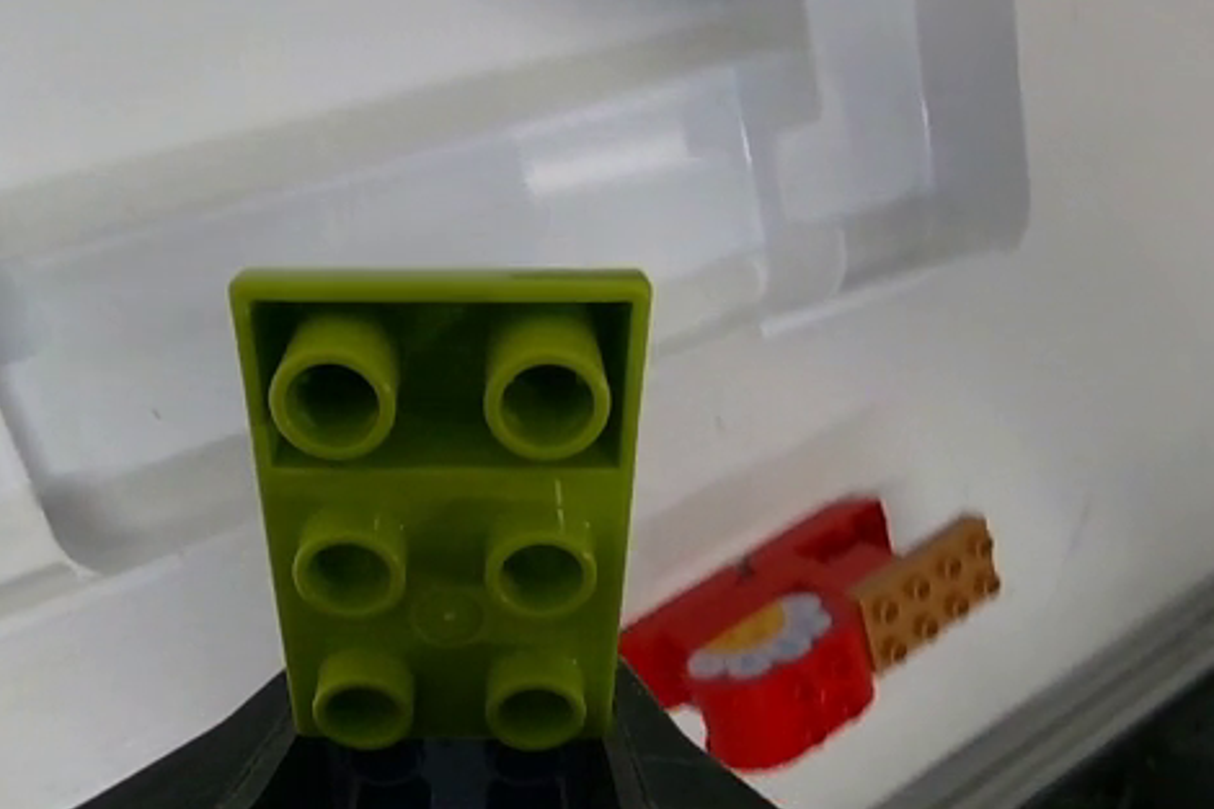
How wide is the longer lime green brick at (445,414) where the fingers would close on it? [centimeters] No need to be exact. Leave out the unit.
3
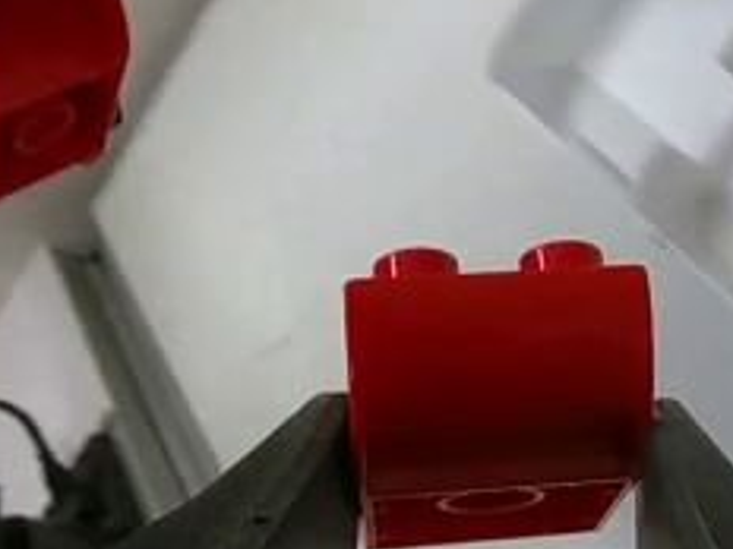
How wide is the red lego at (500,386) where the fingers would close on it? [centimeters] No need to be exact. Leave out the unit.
3
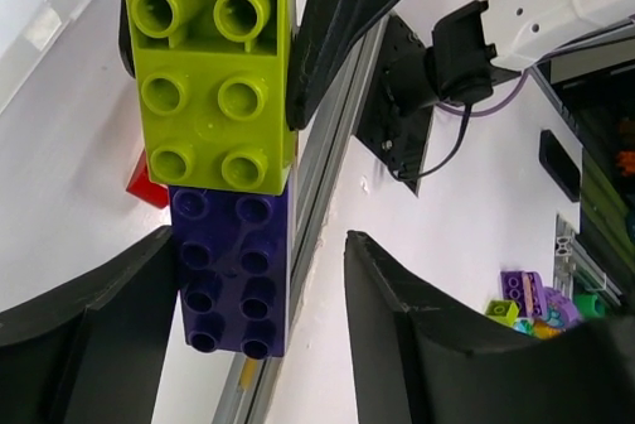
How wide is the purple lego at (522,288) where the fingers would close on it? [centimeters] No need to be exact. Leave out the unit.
6
